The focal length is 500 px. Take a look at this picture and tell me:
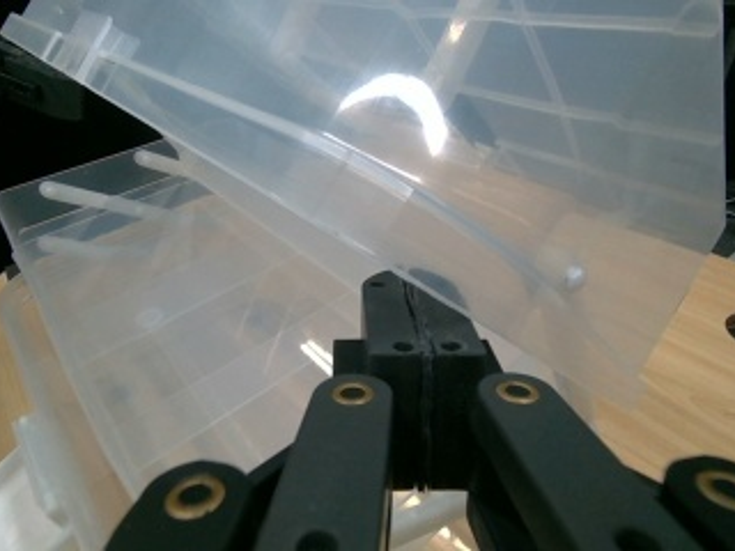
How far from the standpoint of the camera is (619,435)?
31.6 cm

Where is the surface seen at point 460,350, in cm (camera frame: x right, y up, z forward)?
(1.5, -1.2, 8.0)

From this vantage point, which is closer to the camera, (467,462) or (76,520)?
(467,462)

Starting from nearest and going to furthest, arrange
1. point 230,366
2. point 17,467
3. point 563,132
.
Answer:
point 563,132, point 17,467, point 230,366

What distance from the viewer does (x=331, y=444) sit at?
0.198ft

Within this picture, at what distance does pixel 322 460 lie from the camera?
57mm

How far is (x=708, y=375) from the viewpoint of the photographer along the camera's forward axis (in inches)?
13.86

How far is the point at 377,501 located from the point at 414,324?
41 mm

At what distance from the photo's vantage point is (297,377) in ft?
0.935

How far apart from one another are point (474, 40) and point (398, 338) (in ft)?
0.217

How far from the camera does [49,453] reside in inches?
8.49

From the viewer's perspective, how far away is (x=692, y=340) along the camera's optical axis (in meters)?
0.380

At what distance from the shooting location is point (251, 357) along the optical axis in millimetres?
298

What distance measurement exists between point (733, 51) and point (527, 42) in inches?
83.37

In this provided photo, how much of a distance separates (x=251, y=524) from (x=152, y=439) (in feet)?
0.812

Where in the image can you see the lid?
(474, 150)

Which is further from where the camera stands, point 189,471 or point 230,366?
point 230,366

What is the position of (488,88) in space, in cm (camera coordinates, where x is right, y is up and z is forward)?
(2.5, 3.9, 10.3)
